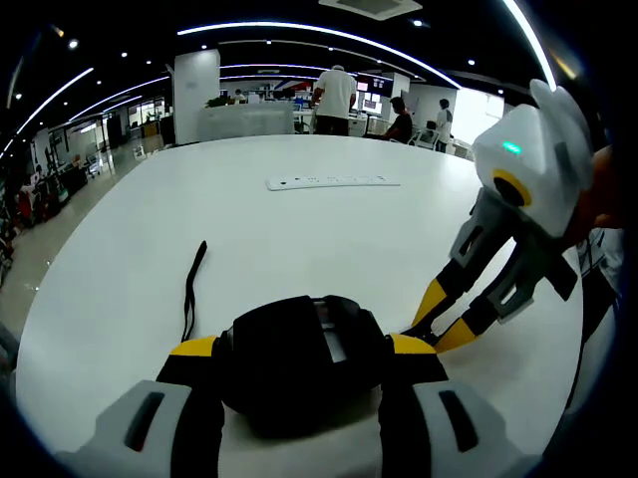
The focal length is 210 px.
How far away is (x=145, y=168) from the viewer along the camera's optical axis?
19.35 inches

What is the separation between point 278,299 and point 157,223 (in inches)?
9.19

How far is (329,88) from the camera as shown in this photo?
2292 mm

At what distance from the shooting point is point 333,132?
265.5cm

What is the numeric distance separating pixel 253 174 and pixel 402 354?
1.385 feet

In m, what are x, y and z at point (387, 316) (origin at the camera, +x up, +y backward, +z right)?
(-0.066, -0.171, 0.069)

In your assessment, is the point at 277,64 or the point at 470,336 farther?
the point at 277,64

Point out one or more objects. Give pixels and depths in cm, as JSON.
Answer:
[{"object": "black tape measure case", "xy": [300, 369], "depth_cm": 6.5}]

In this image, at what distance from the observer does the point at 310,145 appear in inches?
26.88

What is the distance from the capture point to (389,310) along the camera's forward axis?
176mm

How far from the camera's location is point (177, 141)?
4301 millimetres

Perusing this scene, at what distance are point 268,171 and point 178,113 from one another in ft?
19.089

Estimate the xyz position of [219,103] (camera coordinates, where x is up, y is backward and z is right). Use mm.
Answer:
(2359, -2730, -1531)

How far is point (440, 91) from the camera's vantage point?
418.1 centimetres

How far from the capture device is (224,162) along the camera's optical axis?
491 mm

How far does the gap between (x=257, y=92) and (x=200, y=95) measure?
1.756 meters

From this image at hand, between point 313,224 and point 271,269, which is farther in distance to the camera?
point 313,224

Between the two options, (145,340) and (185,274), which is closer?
(145,340)
